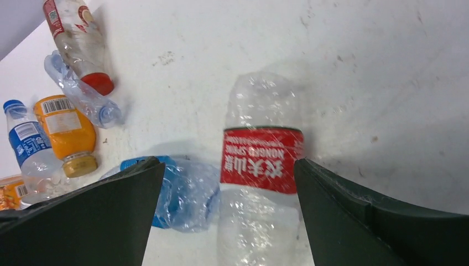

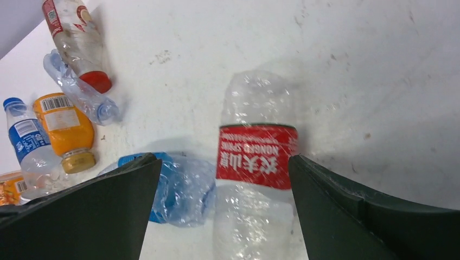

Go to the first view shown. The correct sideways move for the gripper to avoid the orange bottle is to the right.
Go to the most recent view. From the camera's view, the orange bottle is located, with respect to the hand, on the left.
